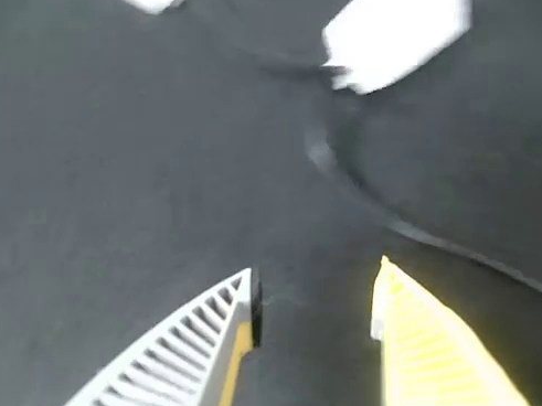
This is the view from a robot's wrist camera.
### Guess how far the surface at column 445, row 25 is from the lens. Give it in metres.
0.193

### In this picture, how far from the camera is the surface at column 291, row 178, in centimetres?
19.4

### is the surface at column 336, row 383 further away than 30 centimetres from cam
no

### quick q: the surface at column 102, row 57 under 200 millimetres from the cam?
no

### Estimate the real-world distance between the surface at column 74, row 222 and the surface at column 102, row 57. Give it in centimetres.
9.1

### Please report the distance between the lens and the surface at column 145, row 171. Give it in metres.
0.213

